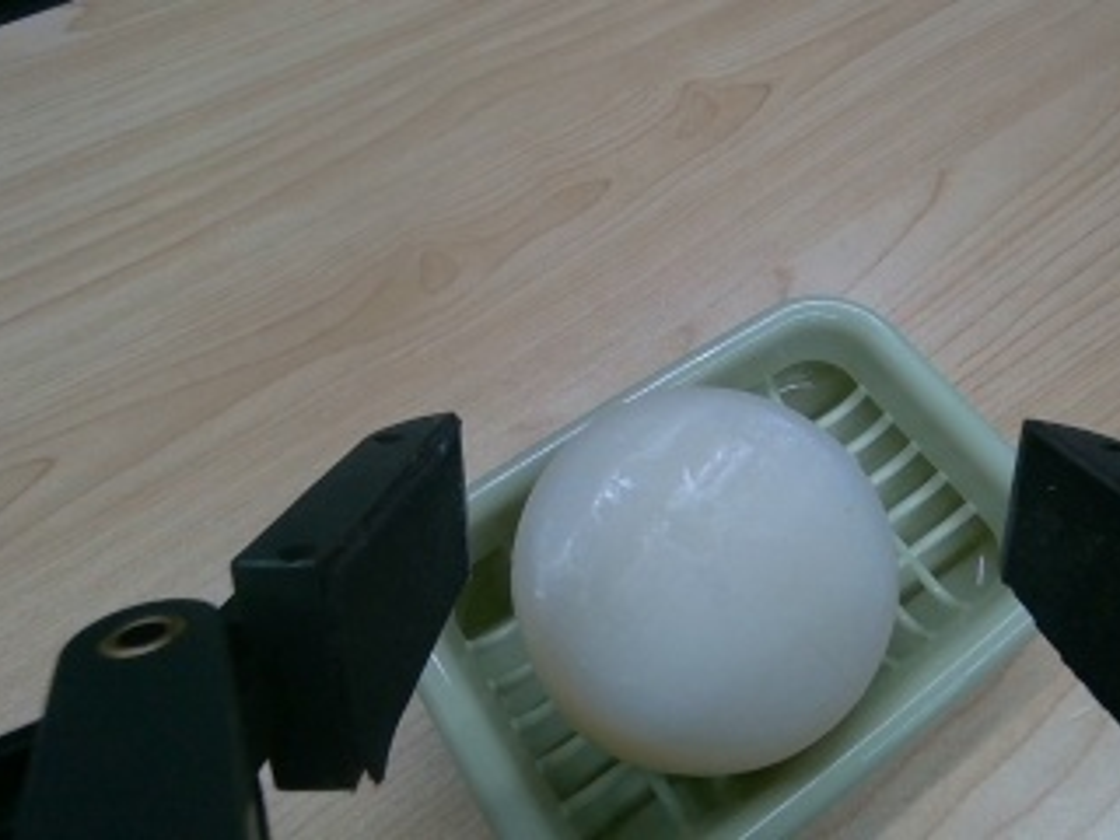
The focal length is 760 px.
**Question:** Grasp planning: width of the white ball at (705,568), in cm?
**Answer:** 6.3 centimeters.

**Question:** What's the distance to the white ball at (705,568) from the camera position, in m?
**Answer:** 0.120 meters.

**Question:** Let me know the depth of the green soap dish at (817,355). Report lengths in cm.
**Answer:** 17.6 centimeters.

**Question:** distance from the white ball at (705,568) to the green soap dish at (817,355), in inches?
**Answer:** 2.9 inches.

